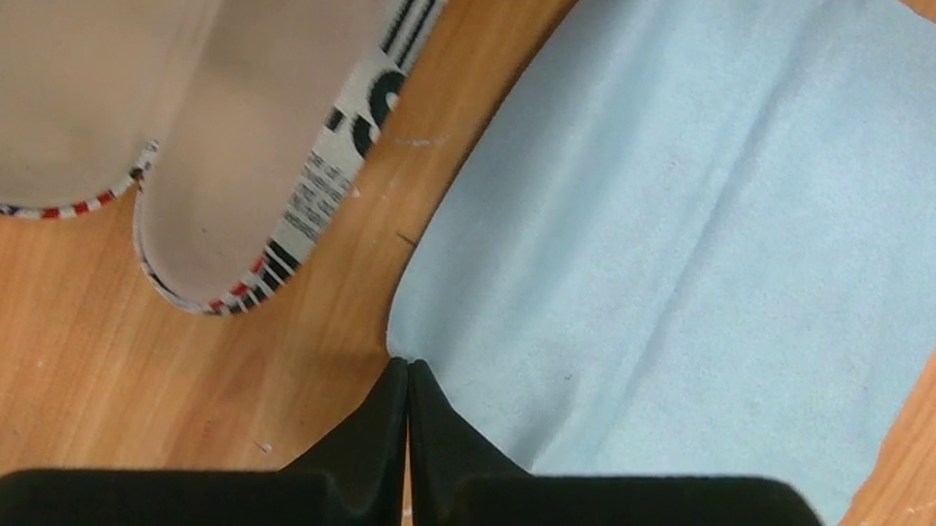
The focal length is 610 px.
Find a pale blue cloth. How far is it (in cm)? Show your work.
Location: (702, 250)
Opposite edges: (496, 119), (931, 351)
Size in pixels = √((931 - 496)² + (351 - 119)²) = 493 px
True size ≈ 12.7 cm
Distance from the camera = focal length × true size / size in pixels = 610 × 12.7 / 493 = 15.7 cm
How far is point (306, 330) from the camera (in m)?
0.15
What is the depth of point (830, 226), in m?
0.15
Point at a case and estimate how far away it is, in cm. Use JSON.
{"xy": [41, 77], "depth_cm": 13.0}
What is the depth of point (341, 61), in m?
0.10
